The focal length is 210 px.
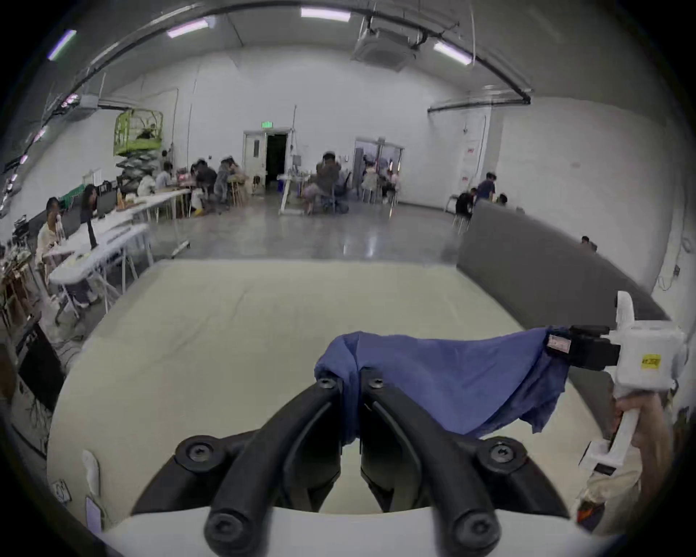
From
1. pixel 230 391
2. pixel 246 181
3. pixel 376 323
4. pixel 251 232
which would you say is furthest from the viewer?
pixel 246 181

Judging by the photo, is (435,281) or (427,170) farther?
(427,170)

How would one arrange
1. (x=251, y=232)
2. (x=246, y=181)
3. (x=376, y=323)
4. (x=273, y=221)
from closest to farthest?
1. (x=376, y=323)
2. (x=251, y=232)
3. (x=273, y=221)
4. (x=246, y=181)

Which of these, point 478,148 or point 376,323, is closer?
point 376,323

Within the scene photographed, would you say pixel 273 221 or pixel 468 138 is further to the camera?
pixel 468 138

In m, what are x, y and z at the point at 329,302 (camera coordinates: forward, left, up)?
(0.827, 0.075, -0.093)

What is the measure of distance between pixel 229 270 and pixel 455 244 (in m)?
3.911

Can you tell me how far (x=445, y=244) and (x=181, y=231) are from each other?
472.7cm

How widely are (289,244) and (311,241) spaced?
33.2 centimetres

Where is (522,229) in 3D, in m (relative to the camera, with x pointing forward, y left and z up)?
(0.770, -0.866, 0.246)

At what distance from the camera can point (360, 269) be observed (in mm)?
1111

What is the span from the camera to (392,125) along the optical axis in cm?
546.5

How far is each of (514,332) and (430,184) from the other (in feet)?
24.573

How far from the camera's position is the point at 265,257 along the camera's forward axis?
216.1 cm

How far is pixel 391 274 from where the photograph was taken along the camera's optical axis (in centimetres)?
110.8

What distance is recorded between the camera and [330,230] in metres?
3.298

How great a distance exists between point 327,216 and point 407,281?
339.3 centimetres

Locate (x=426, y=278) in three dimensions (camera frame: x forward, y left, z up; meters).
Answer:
(1.114, -0.443, 0.002)

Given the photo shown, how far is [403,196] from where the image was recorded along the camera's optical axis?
690.0cm

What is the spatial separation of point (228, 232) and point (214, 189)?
151.9 centimetres

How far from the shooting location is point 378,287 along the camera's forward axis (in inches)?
38.30

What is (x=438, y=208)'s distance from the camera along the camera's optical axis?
7327mm

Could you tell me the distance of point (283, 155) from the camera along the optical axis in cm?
545.3
